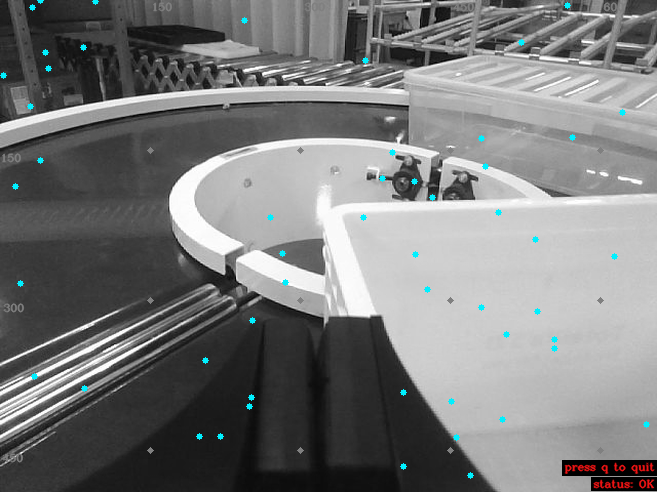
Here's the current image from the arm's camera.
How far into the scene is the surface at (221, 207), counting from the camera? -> Approx. 0.98 metres
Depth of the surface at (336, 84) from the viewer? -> Approx. 2.12 metres
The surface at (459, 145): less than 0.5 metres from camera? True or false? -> False
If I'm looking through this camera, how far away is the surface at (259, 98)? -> Approx. 1.66 metres
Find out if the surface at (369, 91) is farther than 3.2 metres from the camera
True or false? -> False
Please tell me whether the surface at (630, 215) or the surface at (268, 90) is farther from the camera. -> The surface at (268, 90)
